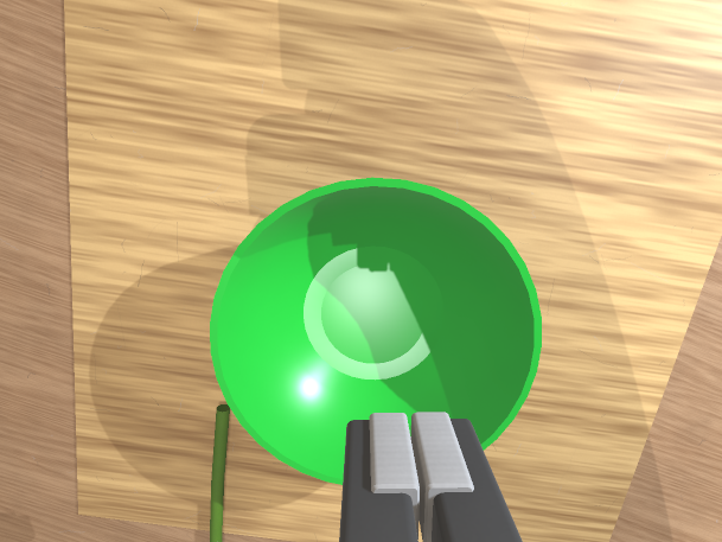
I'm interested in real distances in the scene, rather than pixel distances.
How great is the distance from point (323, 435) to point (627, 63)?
8.51 inches

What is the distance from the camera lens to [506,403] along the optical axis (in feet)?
0.507

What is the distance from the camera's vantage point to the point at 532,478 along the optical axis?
8.22 inches

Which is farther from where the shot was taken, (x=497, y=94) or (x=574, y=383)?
(x=574, y=383)

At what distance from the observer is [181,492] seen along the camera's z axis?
214mm

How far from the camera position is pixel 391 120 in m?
0.168

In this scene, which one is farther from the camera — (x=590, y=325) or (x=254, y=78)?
(x=590, y=325)

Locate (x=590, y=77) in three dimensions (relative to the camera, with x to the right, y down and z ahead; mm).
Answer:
(102, -86, 163)

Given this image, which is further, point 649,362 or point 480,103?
point 649,362

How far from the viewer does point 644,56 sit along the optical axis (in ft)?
0.528

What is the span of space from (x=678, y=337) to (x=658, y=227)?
6.0 centimetres

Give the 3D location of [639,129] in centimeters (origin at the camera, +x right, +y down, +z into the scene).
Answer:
(12.7, -6.4, 16.8)

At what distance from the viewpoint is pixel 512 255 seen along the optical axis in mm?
137

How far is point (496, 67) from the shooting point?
0.163 m

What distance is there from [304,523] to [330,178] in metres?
0.198

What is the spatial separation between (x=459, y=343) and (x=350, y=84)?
0.130m

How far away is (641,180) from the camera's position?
17.2cm
